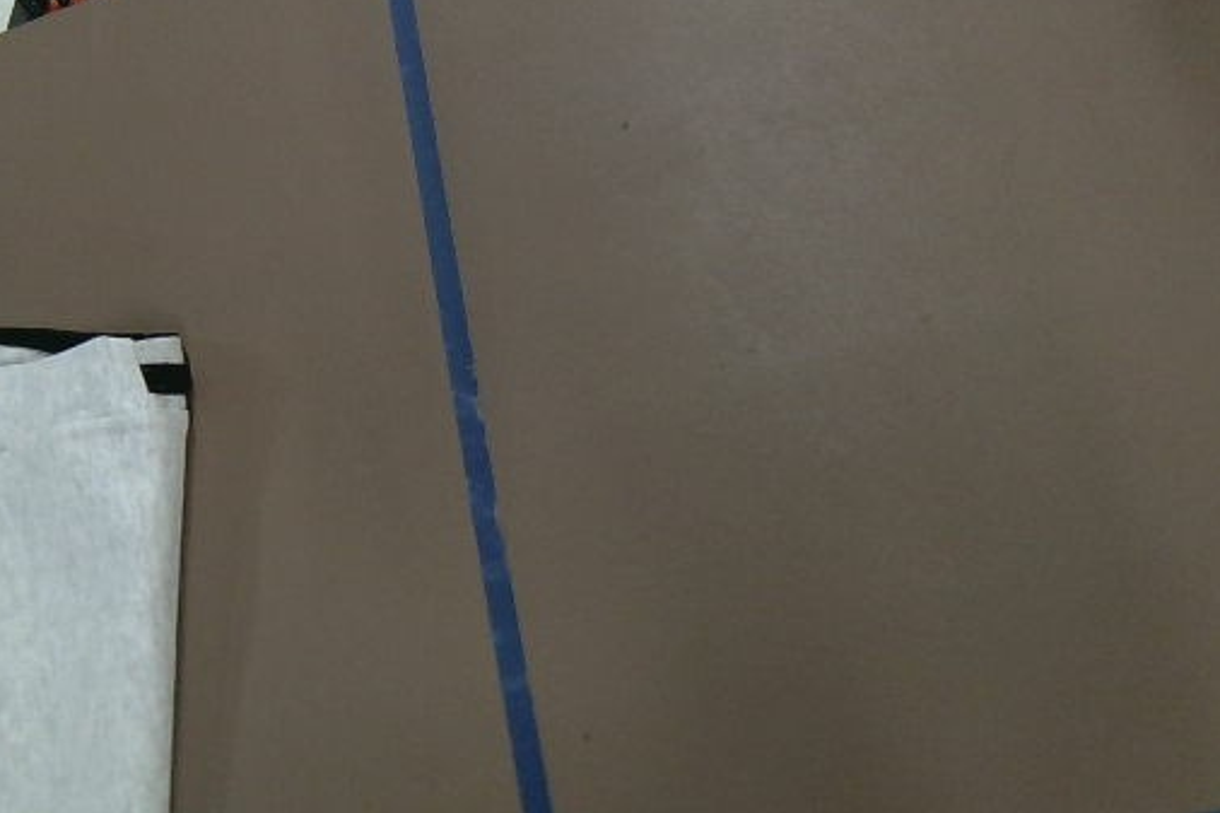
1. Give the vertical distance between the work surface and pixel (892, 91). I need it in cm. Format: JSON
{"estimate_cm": 0.0}
